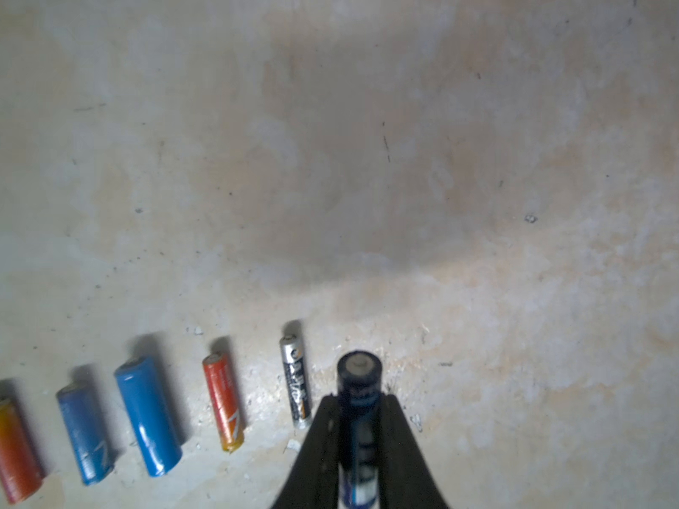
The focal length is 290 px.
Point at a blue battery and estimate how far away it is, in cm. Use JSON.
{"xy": [136, 375], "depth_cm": 12.0}
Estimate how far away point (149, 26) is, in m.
0.115
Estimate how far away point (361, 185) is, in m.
0.137
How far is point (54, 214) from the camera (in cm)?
11.9
